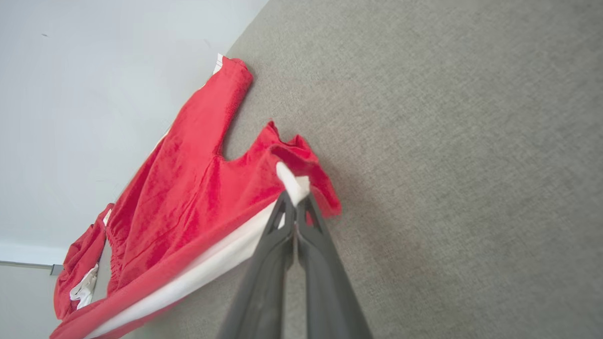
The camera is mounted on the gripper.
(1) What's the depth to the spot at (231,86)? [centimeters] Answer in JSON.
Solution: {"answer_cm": 28.8}
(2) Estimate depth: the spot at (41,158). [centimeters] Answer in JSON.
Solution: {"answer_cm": 68.1}
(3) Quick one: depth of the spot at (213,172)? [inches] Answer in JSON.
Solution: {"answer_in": 10.0}
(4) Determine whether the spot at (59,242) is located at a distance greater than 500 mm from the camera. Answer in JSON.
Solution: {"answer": true}
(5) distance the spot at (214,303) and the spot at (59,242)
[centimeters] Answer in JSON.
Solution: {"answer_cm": 121.5}
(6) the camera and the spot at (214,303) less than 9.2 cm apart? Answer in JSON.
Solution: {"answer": false}
